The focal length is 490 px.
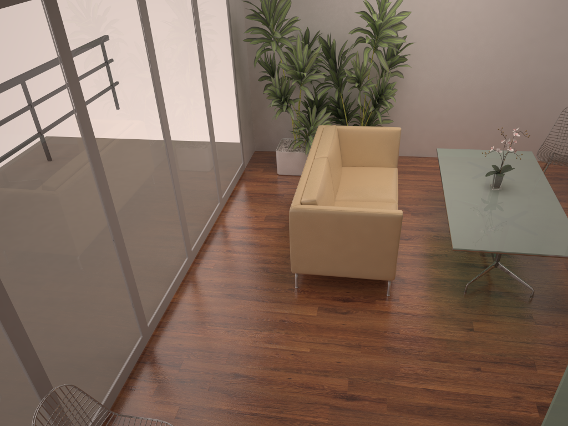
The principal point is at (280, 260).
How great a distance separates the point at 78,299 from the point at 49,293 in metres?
0.28

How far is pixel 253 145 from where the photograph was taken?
21.5 feet

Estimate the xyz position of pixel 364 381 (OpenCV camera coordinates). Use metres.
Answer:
(0.58, 0.84, 3.40)

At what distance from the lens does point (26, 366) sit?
242 cm

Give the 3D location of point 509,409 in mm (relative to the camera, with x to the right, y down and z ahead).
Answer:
(1477, 962, 3159)

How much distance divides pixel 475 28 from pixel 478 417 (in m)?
4.26

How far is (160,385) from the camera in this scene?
3.45 metres

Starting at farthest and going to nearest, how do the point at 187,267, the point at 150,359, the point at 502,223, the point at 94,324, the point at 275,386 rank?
the point at 187,267 > the point at 502,223 > the point at 150,359 > the point at 275,386 > the point at 94,324

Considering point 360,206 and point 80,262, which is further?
point 360,206

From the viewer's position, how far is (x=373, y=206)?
4.50 m

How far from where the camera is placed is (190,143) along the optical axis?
14.3 ft

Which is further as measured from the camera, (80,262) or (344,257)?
(344,257)

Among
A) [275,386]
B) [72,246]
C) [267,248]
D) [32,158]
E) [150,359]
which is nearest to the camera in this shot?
[32,158]

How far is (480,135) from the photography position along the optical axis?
19.7 feet

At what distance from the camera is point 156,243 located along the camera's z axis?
381 centimetres

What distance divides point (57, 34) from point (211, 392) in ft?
7.66

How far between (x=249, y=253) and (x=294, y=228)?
946 mm

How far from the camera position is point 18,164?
7.47ft

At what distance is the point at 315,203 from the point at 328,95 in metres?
2.77

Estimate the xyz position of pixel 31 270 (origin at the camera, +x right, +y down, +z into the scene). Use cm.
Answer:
(-123, 5, 242)

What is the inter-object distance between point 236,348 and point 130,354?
76 cm

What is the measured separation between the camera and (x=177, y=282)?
4.28m

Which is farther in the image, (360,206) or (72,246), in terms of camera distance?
(360,206)
